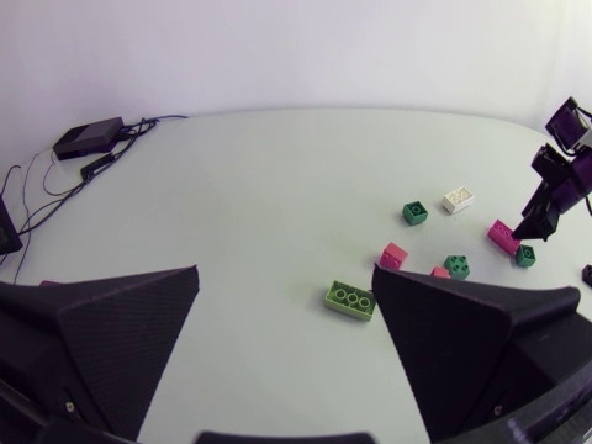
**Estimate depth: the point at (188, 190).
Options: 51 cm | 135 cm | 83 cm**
51 cm

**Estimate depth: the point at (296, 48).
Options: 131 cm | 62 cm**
62 cm

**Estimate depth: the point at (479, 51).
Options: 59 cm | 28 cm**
59 cm

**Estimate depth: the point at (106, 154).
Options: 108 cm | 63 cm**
63 cm

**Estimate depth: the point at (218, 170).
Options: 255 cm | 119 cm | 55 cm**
55 cm

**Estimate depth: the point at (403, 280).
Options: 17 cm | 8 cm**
8 cm

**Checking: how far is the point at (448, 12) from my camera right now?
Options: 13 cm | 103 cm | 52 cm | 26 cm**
52 cm

